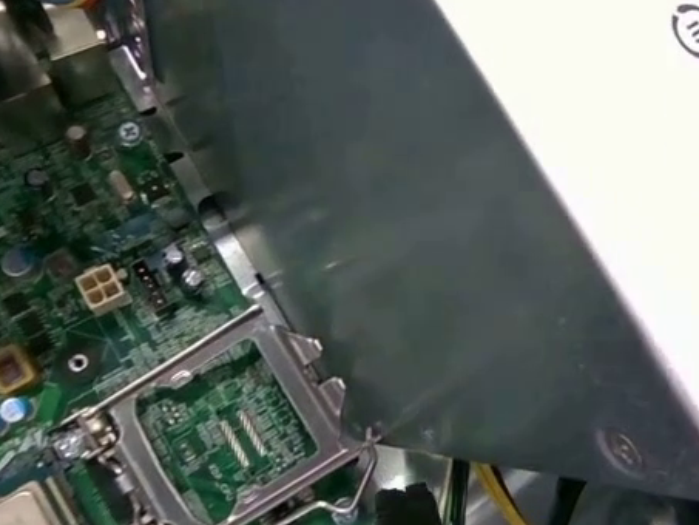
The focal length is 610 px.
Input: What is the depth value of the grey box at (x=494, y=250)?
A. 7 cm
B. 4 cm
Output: A. 7 cm
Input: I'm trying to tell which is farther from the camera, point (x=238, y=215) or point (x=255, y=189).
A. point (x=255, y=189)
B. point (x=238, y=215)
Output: B. point (x=238, y=215)
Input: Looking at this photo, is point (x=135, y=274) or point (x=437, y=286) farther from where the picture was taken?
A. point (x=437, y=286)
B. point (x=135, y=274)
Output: B. point (x=135, y=274)
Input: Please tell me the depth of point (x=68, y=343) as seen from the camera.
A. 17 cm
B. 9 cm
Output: A. 17 cm
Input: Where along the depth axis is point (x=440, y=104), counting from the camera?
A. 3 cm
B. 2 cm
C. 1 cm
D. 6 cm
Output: D. 6 cm
